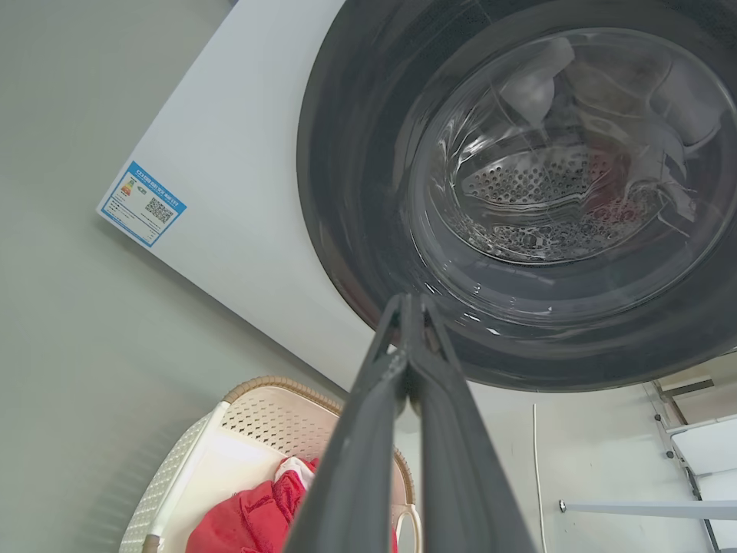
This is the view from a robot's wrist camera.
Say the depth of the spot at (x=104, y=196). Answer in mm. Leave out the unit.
516
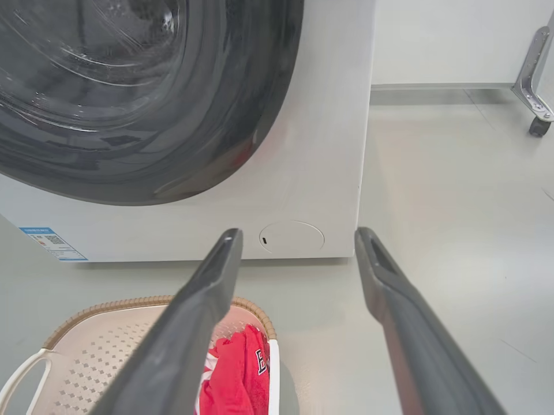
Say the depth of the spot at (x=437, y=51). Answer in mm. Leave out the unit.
815
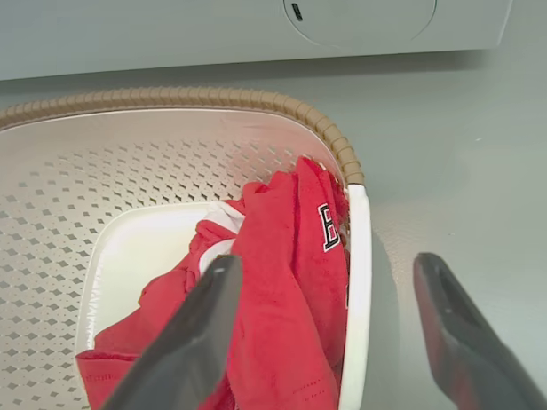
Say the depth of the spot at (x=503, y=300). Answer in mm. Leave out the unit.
275
